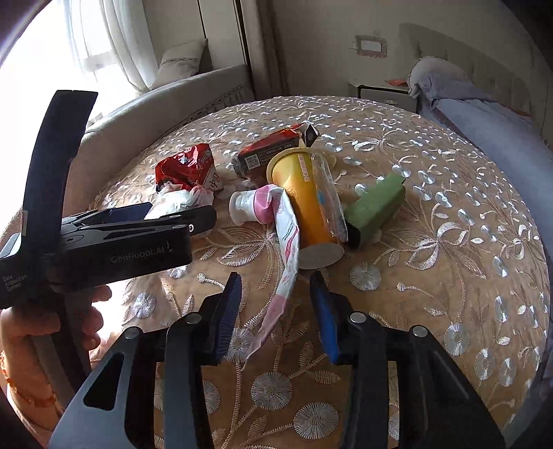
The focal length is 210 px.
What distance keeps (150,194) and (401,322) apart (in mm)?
316

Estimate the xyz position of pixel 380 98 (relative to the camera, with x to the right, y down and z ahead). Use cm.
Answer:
(72.3, -89.1, 114.8)

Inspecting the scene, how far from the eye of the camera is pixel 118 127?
345mm

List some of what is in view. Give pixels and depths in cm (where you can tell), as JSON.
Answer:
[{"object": "yellow paper cup", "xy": [304, 203], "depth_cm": 14.0}, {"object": "pink-and-white toothpaste tube", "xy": [287, 238]}, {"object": "green box", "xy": [375, 203], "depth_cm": 15.5}]

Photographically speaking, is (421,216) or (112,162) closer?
(421,216)

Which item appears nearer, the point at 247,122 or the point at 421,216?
the point at 421,216

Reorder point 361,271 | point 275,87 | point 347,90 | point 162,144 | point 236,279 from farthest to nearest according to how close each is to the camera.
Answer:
point 347,90 → point 275,87 → point 162,144 → point 361,271 → point 236,279

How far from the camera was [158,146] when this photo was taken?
404 mm

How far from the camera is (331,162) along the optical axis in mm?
248

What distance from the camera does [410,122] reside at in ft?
1.129

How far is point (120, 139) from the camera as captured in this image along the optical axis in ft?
1.169

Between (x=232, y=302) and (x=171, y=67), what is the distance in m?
1.579

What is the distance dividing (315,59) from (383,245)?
5.959 ft

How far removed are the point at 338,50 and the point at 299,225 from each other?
1.852 meters

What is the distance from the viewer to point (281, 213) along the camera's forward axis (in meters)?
0.144

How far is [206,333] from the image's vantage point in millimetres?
73

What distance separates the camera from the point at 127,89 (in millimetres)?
935

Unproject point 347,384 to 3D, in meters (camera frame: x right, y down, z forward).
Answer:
(0.041, 0.090, 0.092)
